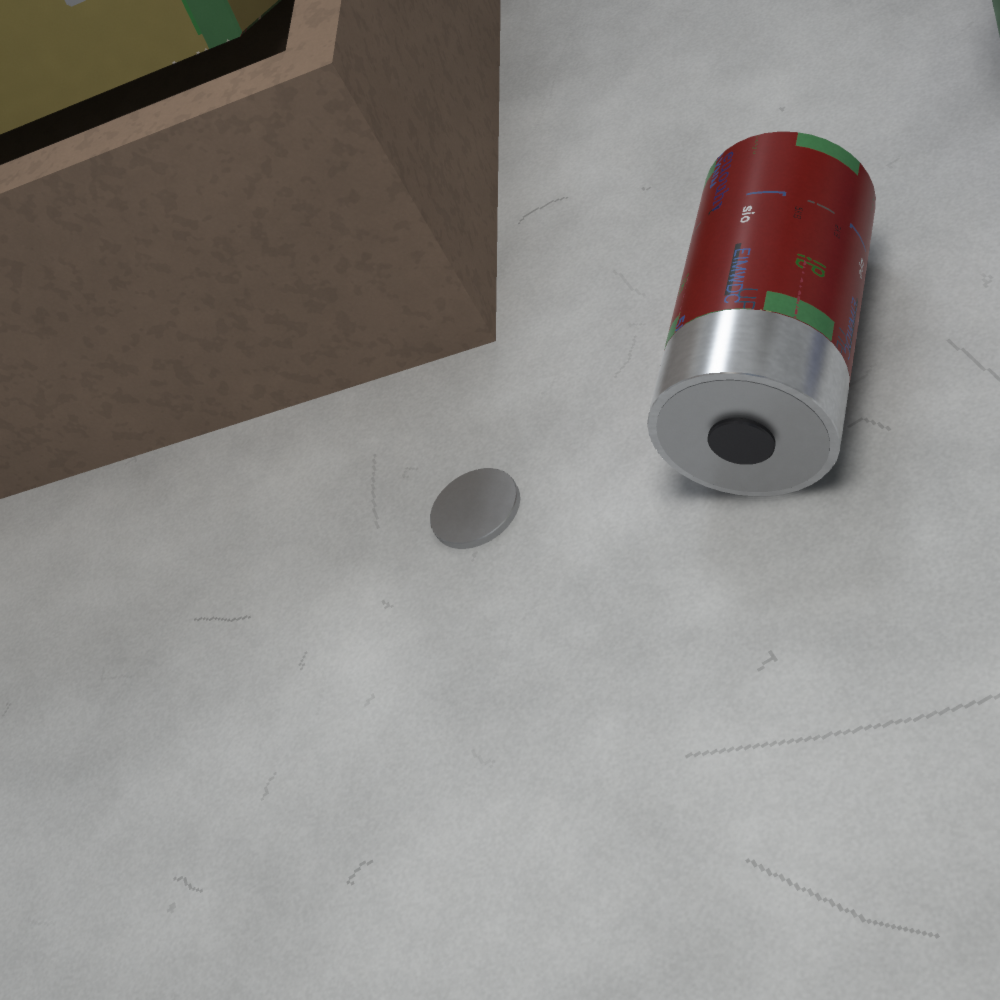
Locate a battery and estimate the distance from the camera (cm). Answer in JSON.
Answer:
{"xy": [766, 318], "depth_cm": 25.3}

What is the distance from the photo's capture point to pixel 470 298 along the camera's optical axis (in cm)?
32.0

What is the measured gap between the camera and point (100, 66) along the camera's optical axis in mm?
409

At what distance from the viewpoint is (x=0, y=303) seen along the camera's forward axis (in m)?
0.322

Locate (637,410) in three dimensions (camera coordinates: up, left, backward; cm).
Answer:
(1.8, -2.7, -29.8)

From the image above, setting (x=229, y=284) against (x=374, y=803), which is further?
(x=229, y=284)

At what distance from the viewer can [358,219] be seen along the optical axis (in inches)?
12.00

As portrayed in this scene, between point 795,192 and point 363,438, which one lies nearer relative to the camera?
point 795,192

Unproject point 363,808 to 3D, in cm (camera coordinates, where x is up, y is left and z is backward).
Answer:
(-5.4, 2.4, -26.4)

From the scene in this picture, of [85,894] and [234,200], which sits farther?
[234,200]

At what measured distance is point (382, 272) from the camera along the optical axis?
315 mm

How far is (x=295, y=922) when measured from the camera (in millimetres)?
254

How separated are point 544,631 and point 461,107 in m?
0.143

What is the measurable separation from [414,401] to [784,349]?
0.102 meters

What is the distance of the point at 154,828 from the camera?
28.1 cm

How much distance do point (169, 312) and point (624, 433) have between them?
103mm

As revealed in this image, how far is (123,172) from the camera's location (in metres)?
0.297

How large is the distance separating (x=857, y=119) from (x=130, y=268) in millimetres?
158
